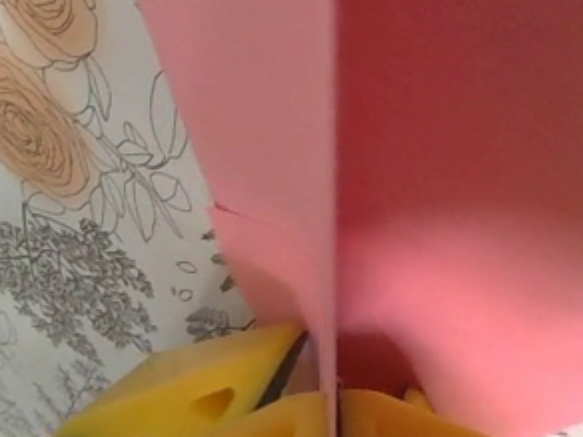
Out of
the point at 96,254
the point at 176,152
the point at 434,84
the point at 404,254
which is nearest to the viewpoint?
the point at 434,84

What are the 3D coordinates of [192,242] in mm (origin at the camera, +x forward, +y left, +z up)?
(153, 19, -4)

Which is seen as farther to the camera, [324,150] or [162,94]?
[162,94]

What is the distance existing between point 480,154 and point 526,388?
42 mm

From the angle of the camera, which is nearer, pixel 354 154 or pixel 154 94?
pixel 354 154

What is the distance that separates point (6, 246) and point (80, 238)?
0.040m

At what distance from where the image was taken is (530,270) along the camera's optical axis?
0.101 meters

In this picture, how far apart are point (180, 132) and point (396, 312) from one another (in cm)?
4.7

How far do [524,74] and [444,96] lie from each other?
0.011m

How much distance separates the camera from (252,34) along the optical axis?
106 mm

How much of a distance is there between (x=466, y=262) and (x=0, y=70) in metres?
0.102

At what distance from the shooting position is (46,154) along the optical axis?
0.545 feet

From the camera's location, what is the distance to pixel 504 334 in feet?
0.364

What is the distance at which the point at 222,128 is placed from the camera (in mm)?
123

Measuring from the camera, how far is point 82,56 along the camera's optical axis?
13.6 cm

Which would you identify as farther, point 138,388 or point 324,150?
point 138,388

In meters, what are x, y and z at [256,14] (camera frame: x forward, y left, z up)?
(0.103, 0.005, 0.027)

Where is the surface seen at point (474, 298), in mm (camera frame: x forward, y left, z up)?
(109, -25, -11)

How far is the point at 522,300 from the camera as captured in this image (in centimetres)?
10.5

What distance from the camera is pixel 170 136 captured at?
135mm

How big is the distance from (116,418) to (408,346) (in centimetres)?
4.6

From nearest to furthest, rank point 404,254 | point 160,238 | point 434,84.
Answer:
1. point 434,84
2. point 404,254
3. point 160,238

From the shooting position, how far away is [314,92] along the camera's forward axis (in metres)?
0.103
